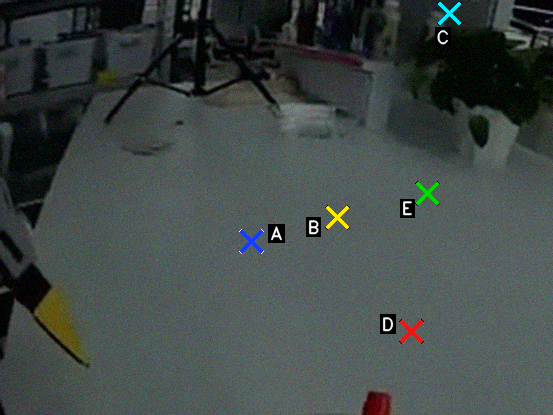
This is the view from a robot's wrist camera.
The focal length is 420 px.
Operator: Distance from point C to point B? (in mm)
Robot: 936 millimeters
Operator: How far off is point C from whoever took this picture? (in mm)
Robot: 1116 millimeters
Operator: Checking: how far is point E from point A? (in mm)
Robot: 320 millimeters
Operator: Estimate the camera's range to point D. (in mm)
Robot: 346 millimeters
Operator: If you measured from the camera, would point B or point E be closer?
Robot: point B
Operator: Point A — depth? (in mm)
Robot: 487 millimeters
